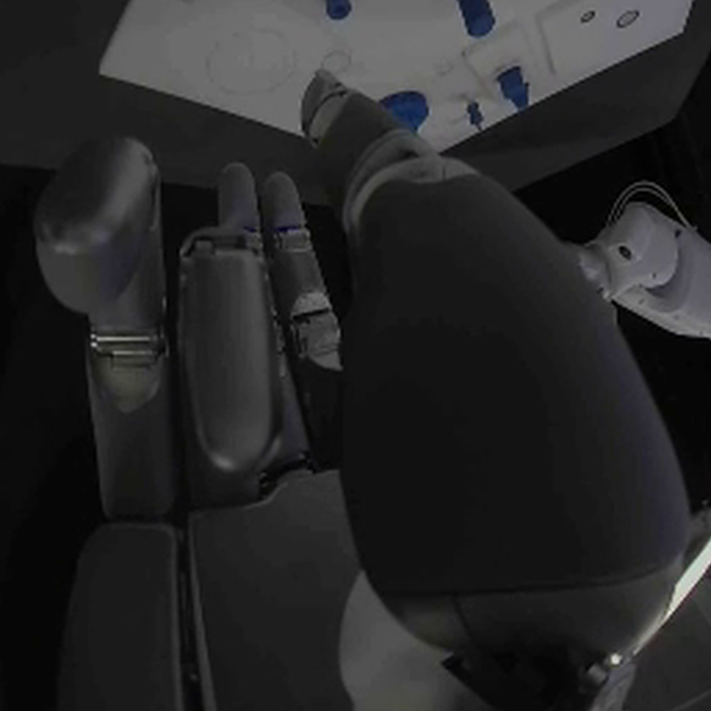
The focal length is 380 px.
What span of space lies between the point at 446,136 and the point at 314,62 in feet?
0.73

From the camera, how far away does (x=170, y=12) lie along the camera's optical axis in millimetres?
146

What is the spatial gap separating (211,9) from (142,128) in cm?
12.2

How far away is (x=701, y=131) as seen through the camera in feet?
2.88

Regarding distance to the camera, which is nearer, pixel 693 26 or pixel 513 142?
pixel 693 26

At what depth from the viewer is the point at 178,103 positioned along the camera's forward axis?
0.746 ft

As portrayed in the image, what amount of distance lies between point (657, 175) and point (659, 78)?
3.153 feet

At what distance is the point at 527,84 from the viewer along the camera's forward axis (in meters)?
0.29

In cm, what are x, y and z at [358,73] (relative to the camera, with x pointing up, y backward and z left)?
(16.3, -23.9, 0.0)

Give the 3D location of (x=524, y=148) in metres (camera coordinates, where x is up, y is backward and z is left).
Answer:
(0.241, -0.486, -0.255)

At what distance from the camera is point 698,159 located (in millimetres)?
916

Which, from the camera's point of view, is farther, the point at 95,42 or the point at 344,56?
the point at 344,56

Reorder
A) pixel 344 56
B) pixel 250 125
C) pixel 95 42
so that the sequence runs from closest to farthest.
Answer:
pixel 95 42 < pixel 344 56 < pixel 250 125

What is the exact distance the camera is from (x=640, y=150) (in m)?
1.02

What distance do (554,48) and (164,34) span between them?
304mm

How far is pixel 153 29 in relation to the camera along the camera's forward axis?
0.497ft

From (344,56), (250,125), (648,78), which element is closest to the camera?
(344,56)

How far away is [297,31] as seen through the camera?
0.613 feet

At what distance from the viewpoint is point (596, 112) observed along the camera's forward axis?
1.340ft

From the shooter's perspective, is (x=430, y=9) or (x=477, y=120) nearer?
(x=430, y=9)

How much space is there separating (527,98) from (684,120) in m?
1.27

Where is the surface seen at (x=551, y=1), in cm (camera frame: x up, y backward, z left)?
(19.5, -19.0, -14.2)

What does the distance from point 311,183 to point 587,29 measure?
13.09 inches
